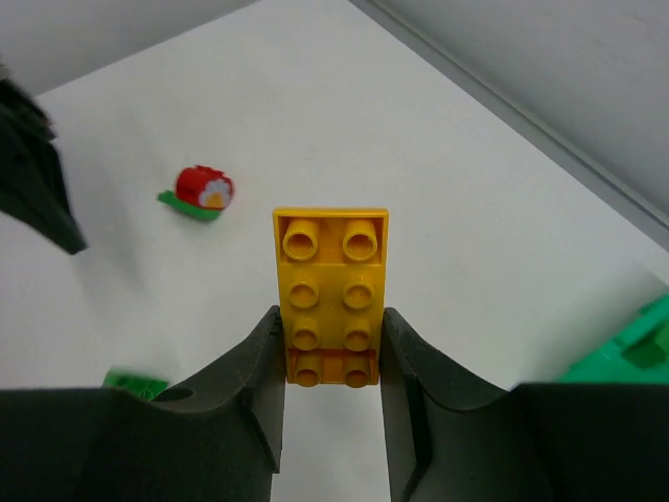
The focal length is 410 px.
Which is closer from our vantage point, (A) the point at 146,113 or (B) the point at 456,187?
(B) the point at 456,187

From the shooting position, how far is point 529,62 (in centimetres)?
50.9

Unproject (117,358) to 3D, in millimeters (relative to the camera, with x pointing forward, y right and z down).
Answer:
(398, -217, 102)

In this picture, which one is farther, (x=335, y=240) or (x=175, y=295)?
(x=175, y=295)

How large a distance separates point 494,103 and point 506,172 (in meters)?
0.126

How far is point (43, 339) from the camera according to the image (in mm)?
413

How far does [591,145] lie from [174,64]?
0.598m

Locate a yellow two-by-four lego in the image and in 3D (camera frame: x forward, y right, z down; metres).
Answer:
(329, 292), at (0.126, -0.003, 0.012)

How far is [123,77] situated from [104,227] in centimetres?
27.9

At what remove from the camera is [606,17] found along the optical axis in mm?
408

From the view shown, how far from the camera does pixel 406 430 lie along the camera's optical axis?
8.8 centimetres

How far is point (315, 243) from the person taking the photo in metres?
0.116

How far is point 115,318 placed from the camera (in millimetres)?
419

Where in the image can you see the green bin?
(627,350)

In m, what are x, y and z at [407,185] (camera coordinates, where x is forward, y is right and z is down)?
(0.477, 0.078, -0.079)

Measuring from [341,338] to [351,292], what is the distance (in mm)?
17

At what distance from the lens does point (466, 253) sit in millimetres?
428

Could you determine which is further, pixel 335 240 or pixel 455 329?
pixel 455 329

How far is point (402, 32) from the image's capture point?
2.072 ft
